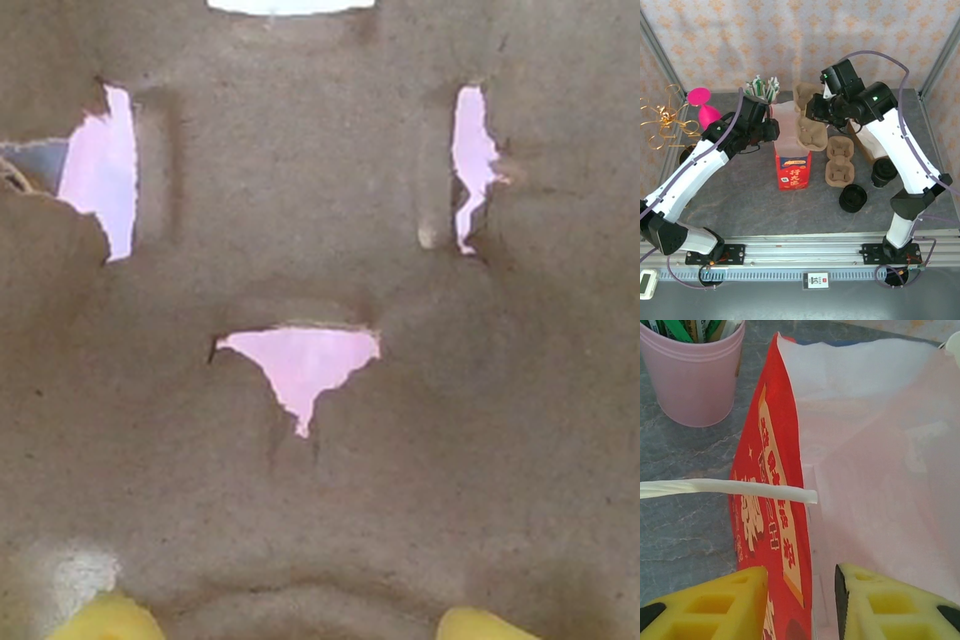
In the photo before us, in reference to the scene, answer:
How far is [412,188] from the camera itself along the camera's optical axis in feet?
0.420

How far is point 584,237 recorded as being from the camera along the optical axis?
10.7cm

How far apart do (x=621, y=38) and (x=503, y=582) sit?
5.7 cm

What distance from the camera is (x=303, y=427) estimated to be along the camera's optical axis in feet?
0.380

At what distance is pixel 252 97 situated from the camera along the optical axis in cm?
12.6

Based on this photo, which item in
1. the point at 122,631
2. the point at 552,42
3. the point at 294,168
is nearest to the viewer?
the point at 122,631

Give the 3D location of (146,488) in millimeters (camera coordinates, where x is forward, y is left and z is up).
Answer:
(107, 19, -19)

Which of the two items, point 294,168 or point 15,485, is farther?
point 294,168

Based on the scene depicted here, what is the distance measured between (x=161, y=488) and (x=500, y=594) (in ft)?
0.125

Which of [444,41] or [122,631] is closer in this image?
[122,631]

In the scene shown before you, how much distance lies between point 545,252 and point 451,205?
0.060ft

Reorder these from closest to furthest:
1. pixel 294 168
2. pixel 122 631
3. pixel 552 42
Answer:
pixel 122 631, pixel 552 42, pixel 294 168

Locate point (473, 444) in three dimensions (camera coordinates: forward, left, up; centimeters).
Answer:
(11.2, -1.8, -1.4)

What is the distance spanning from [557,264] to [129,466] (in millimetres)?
55

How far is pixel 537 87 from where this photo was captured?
0.112 metres

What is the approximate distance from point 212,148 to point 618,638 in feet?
0.248

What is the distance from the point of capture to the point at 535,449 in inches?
4.26

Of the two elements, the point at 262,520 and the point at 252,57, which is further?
the point at 252,57

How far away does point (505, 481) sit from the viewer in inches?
4.17

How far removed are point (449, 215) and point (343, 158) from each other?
0.016m

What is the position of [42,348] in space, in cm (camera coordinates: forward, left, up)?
(11.3, 3.3, -0.3)

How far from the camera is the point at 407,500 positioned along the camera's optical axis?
0.104 m

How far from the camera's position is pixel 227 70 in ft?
0.410
